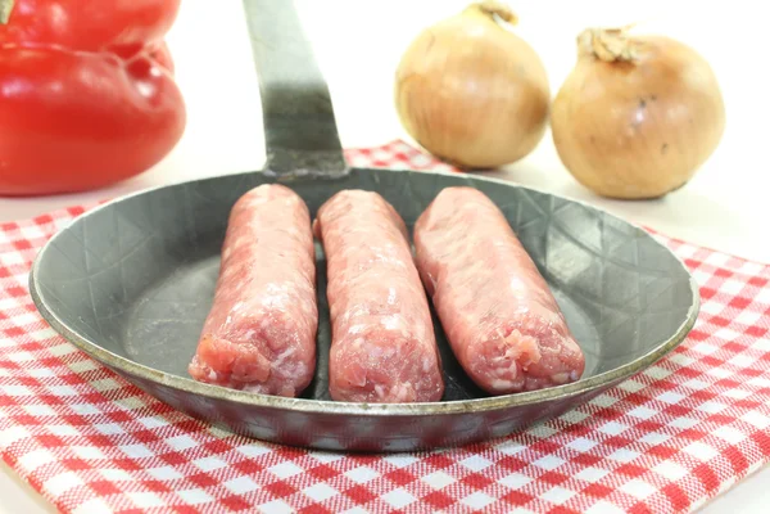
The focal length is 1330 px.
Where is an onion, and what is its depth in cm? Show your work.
Position in the image: (635, 115)
Edges: (560, 156), (712, 72)
Size in the image = √((712 - 560)² + (156 - 72)²) = 174 px
Physical size ≈ 7.5 cm
Distance = focal length × physical size / size in the image = 1330 × 7.5 / 174 = 57.3 cm
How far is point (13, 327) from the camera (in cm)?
46.2
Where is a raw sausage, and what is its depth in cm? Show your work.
Position in the image: (263, 300)
Edges: (253, 389), (276, 184)
Size in the image = √((276 - 253)² + (389 - 184)²) = 206 px
Physical size ≈ 6.5 cm
Distance = focal length × physical size / size in the image = 1330 × 6.5 / 206 = 42.0 cm
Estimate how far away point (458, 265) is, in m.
0.457
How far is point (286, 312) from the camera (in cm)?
41.1
